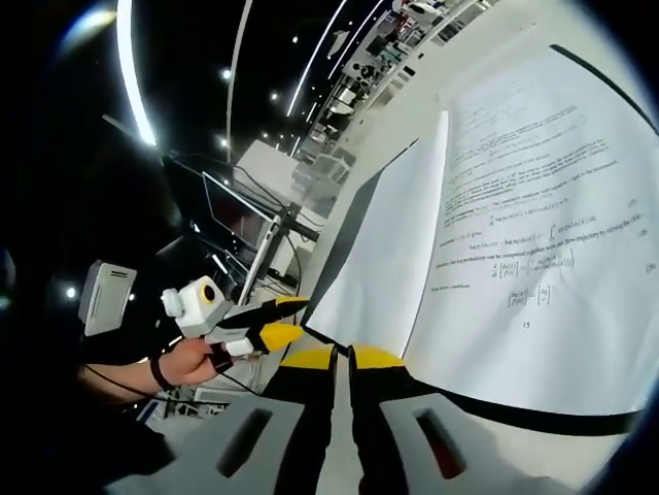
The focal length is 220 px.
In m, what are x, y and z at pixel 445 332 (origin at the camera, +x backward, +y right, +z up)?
(-0.103, 0.059, -0.044)

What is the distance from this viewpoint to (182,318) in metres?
0.224

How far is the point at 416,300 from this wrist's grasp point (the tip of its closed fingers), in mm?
59

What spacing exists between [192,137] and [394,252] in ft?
12.850

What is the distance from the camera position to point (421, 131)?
299 mm

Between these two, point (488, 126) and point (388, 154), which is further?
point (388, 154)

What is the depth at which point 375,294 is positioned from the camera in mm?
196

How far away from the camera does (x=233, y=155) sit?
4.130 meters

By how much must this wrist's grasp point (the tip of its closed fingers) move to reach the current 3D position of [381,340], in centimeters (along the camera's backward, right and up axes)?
(-2.7, 2.9, -0.5)

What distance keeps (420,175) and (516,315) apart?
0.192m

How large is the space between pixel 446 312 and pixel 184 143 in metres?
3.943

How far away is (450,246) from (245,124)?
194.21 inches

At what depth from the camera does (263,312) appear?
28.9cm

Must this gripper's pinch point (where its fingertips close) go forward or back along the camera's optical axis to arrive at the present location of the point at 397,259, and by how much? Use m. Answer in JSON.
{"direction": "forward", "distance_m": 0.064}

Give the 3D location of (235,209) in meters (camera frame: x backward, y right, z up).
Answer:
(-0.582, -0.300, 0.125)

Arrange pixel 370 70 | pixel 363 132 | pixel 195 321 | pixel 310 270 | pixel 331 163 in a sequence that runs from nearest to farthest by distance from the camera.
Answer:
1. pixel 195 321
2. pixel 310 270
3. pixel 363 132
4. pixel 331 163
5. pixel 370 70

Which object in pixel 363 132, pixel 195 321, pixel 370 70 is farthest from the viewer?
pixel 370 70

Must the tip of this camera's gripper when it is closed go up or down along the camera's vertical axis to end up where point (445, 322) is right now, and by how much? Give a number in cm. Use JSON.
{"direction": "up", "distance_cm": 2.3}

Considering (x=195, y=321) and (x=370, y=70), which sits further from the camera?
(x=370, y=70)

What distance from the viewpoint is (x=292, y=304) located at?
0.968 feet

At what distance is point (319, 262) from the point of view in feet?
1.569

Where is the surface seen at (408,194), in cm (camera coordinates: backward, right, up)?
(-23.2, 8.0, 6.6)

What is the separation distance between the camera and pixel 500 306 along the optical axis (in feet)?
0.257

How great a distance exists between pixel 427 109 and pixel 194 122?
365.4 cm

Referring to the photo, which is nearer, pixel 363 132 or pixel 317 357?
pixel 317 357

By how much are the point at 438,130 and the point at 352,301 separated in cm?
23.5

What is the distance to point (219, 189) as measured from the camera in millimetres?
511
